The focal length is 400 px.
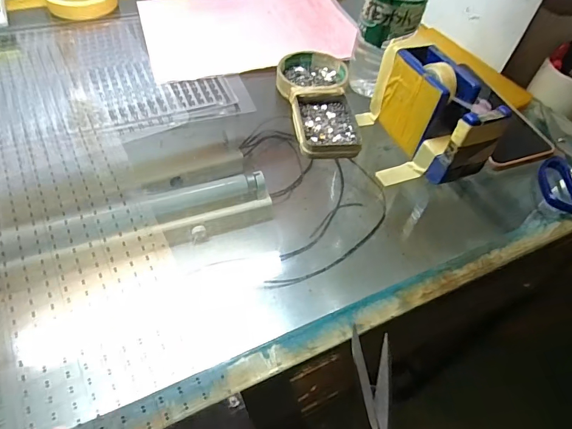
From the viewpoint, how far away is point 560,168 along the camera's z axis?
16.41 inches

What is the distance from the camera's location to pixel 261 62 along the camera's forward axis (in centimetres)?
49.8

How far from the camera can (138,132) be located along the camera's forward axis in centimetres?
40.6

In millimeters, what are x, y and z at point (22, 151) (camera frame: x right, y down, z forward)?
(-251, -60, 367)

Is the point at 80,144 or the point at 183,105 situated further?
the point at 183,105

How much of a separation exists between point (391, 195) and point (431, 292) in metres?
0.283

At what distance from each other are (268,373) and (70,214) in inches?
8.21

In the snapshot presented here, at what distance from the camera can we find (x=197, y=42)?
1.752 feet

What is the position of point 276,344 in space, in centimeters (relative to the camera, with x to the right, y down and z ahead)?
(-0.7, 9.2, 28.1)

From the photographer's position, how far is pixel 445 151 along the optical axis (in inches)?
14.21

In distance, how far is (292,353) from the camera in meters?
0.278

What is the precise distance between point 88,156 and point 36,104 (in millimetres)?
105

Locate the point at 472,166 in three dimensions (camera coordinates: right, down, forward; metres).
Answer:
(0.172, -0.044, 0.375)

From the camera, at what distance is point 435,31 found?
587 millimetres

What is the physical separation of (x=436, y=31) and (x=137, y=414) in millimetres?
604

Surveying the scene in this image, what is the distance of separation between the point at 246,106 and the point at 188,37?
0.174 m

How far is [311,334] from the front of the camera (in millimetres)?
289

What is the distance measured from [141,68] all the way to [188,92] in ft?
0.253

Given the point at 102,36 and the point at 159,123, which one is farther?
the point at 102,36

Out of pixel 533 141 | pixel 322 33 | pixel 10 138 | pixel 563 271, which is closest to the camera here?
pixel 10 138

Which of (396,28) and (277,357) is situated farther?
(396,28)

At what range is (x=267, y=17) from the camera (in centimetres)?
58.9

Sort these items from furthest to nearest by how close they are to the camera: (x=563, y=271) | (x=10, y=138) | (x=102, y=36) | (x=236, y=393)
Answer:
(x=563, y=271), (x=102, y=36), (x=10, y=138), (x=236, y=393)
